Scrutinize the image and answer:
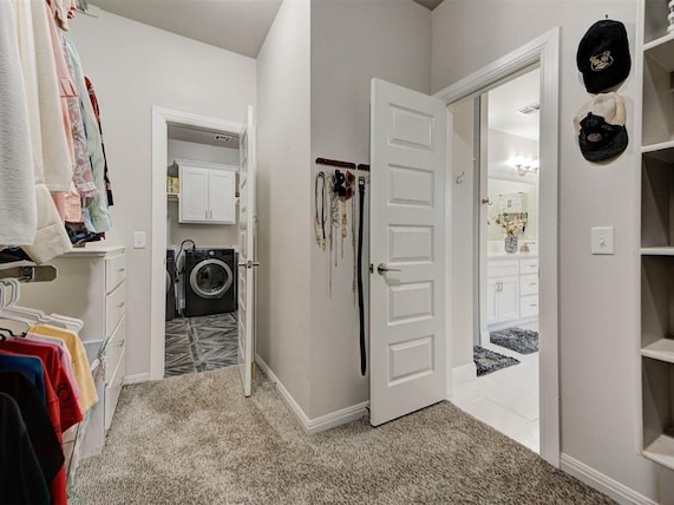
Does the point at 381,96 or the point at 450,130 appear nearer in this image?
the point at 381,96

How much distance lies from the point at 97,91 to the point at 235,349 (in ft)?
8.10

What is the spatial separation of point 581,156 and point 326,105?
130 cm

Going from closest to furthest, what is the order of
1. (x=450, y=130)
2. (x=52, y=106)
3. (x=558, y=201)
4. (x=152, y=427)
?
1. (x=52, y=106)
2. (x=558, y=201)
3. (x=152, y=427)
4. (x=450, y=130)

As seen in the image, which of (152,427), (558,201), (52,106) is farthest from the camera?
(152,427)

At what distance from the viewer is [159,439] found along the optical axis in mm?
1713

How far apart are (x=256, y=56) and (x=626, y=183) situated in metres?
2.85

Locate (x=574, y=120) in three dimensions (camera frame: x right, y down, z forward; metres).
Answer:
(1.08, -0.60, 1.46)

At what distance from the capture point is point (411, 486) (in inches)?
55.5

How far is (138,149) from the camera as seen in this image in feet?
8.02

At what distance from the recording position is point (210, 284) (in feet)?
15.1

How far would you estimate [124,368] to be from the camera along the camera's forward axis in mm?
2319

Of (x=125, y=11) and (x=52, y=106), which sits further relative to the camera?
(x=125, y=11)

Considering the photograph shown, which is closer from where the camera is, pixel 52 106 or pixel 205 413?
pixel 52 106

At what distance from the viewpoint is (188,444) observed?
168 centimetres

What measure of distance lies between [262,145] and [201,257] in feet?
8.10

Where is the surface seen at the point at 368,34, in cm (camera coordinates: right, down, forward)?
(20, -136, 198)

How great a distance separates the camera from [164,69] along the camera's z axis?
8.34 ft

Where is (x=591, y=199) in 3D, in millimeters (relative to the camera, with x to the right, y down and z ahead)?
(1132, -233, 1418)

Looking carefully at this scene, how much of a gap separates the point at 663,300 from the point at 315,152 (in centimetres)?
164

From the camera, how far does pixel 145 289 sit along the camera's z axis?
8.14 ft

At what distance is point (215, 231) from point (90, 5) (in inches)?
127

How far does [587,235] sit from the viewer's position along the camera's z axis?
1436 millimetres
